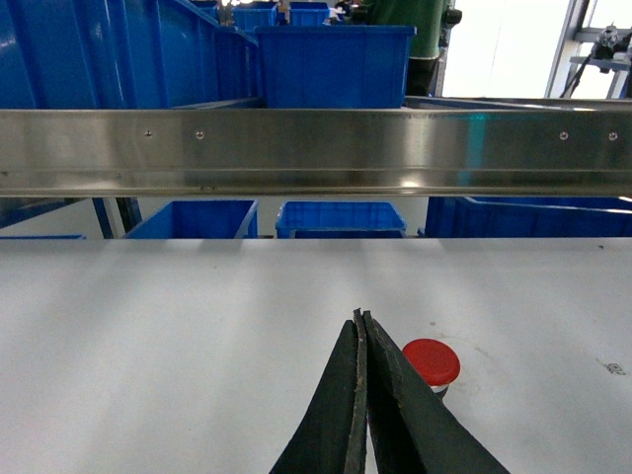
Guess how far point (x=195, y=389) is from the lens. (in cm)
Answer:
Around 33.2 centimeters.
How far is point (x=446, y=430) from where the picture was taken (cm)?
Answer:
That's 6.5 centimeters.
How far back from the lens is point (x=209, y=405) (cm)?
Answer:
Close to 31.8 centimeters.
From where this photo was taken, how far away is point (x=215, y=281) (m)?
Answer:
0.463 meters, roughly.
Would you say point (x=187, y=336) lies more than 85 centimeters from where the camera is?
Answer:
No
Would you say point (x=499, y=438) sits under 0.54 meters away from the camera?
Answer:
Yes
